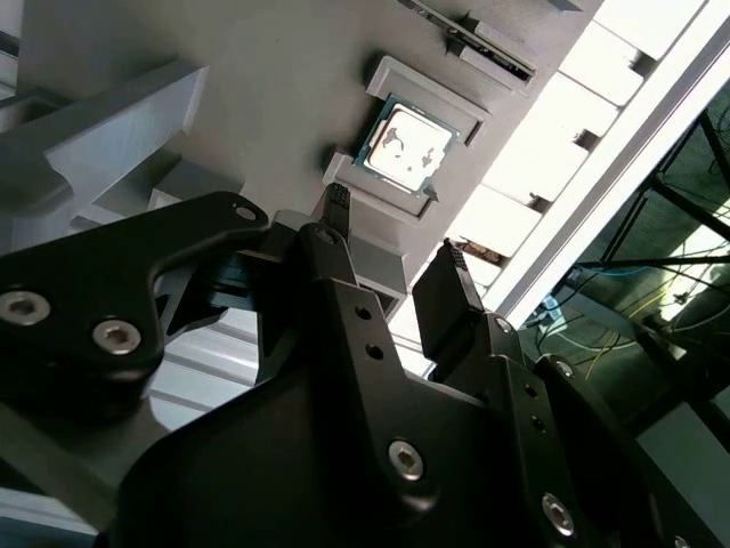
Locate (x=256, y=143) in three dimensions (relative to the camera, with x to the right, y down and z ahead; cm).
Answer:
(-5.3, -6.3, 22.1)

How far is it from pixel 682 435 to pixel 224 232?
180.1 cm

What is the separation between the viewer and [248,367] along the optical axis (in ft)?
1.022

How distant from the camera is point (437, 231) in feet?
0.821

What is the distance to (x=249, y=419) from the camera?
6.7 centimetres

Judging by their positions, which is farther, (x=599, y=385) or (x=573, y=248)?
(x=599, y=385)

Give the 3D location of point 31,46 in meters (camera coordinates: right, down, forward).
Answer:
(-0.146, -0.099, 0.197)

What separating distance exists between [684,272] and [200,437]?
1.502 meters

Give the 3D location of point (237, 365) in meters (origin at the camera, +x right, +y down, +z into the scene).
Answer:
(-0.087, 0.065, 0.311)

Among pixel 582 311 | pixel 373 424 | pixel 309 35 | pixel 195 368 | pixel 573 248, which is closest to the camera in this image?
pixel 373 424

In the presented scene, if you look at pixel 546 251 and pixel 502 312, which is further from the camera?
pixel 502 312

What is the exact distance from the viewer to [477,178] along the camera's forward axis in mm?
234

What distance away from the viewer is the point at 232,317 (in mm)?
288

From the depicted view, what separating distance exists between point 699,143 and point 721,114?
0.071 metres

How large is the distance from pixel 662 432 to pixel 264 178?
1.769 meters

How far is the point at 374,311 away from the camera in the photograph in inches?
3.68

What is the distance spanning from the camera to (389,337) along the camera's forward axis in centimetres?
8.8

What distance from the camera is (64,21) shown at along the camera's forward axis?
0.629 ft

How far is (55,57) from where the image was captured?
199 mm

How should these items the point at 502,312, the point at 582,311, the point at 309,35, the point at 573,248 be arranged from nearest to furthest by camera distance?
the point at 309,35, the point at 573,248, the point at 502,312, the point at 582,311

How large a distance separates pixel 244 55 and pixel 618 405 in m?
1.747

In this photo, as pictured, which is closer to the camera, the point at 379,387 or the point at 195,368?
the point at 379,387

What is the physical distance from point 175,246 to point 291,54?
145 mm
